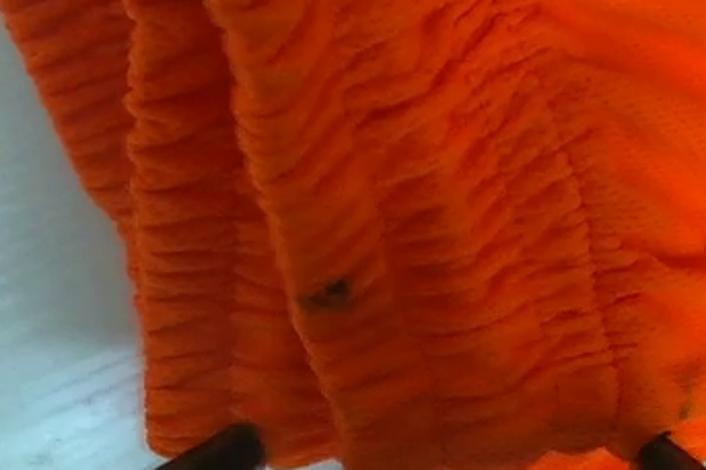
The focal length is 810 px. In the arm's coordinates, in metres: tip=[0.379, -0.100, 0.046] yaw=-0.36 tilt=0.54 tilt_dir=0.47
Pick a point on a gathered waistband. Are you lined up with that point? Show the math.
Gathered waistband: pixel (414, 196)
Spot straight below the gripper: (440, 438)
Error right in the picture ≈ -0.007 m
Error up in the picture ≈ 0.050 m
Picture right, in the arm's axes = (cos(yaw), sin(yaw)) = (cos(-0.36), sin(-0.36)) = (0.936, -0.352)
Picture up, in the arm's axes = (-sin(yaw), cos(yaw)) = (0.352, 0.936)
Move = error right × picture right + error up × picture up = -0.007 × (0.936, -0.352) + 0.050 × (0.352, 0.936) = (0.011, 0.049) m
New position = tip + move = (0.379, -0.100) + (0.011, 0.049) = (0.390, -0.051) m
Length of the move = √(0.011² + 0.049²) = 0.050 m
Lined up (within 0.02 m)? 0.050 ≥ 0.02, so no
